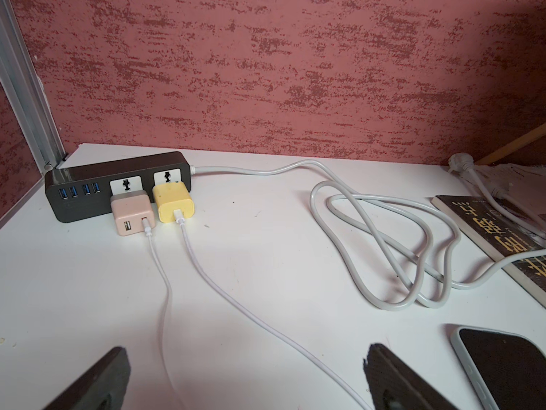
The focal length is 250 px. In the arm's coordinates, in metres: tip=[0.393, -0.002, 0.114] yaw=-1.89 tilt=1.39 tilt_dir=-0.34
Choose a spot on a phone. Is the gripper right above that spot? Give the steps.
Phone: pixel (533, 406)
Where the gripper would land: below the picture
Error right in the picture ~ 0.224 m
Error up in the picture ~ 0.018 m
Picture right, in the arm's axes = (cos(yaw), sin(yaw)) = (cos(-1.89), sin(-1.89)) = (-0.314, -0.949)
Picture up, in the arm's axes = (-sin(yaw), cos(yaw)) = (0.949, -0.314)
Move = error right * picture right + error up * picture up = 0.224 * (-0.314, -0.949) + 0.018 * (0.949, -0.314) = (-0.053, -0.218) m
New position = tip + move = (0.393, -0.002) + (-0.053, -0.218) = (0.340, -0.220) m
Distance to move = sqrt((-0.053)**2 + (-0.218)**2) = 0.224 m
Lined up (within 0.02 m)? 0.224 >= 0.02, so no
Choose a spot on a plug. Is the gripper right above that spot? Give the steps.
Plug: pixel (132, 209)
Where the gripper would land: below the picture
Error right in the picture ~ -0.121 m
Error up in the picture ~ 0.178 m
Picture right, in the arm's axes = (cos(yaw), sin(yaw)) = (cos(-1.89), sin(-1.89)) = (-0.314, -0.949)
Picture up, in the arm's axes = (-sin(yaw), cos(yaw)) = (0.949, -0.314)
Move = error right * picture right + error up * picture up = -0.121 * (-0.314, -0.949) + 0.178 * (0.949, -0.314) = (0.207, 0.059) m
New position = tip + move = (0.393, -0.002) + (0.207, 0.059) = (0.600, 0.057) m
Distance to move = sqrt(0.207**2 + 0.059**2) = 0.215 m
Lined up (within 0.02 m)? 0.215 >= 0.02, so no
